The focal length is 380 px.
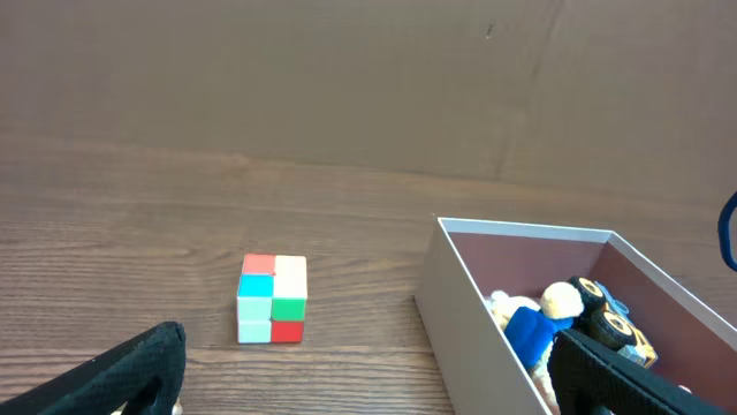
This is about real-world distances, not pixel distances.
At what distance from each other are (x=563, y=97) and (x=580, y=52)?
71 mm

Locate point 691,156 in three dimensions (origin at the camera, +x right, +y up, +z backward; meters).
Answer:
(0.630, 0.103, -0.726)

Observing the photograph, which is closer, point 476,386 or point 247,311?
point 476,386

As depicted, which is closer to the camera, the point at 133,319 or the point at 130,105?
the point at 133,319

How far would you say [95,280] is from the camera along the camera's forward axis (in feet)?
1.037

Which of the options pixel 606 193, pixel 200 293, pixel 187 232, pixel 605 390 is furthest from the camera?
pixel 606 193

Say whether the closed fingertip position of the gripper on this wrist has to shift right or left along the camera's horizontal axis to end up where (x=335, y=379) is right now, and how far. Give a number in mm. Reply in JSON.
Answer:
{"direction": "left", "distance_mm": 25}

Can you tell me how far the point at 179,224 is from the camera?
40.5cm

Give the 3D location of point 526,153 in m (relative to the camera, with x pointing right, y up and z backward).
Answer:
(0.279, 0.098, -0.665)

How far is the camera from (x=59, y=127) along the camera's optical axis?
1.720 feet

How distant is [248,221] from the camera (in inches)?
17.04

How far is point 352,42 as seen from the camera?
1.731 ft

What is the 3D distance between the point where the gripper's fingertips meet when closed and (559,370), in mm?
48

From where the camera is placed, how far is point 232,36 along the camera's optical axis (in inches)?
19.72

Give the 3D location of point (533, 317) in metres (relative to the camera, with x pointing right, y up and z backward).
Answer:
(0.122, -0.081, -0.277)

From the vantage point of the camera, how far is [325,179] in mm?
562

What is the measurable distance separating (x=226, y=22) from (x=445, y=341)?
1.555 feet

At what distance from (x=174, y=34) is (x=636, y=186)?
85.0 centimetres

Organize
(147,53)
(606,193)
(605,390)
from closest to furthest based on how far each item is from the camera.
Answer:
(605,390), (147,53), (606,193)

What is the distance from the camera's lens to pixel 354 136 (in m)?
0.600

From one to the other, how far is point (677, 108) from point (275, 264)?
0.760 meters

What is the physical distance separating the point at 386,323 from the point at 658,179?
0.712 meters

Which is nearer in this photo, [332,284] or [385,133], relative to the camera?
[332,284]

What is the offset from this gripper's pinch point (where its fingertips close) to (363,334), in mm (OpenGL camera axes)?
(-5, -74, -223)

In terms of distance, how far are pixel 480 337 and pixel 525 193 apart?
1.570ft

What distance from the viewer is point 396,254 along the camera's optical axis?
43.0 centimetres

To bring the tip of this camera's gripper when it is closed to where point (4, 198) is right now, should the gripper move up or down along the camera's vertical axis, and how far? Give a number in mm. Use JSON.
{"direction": "up", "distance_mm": 44}
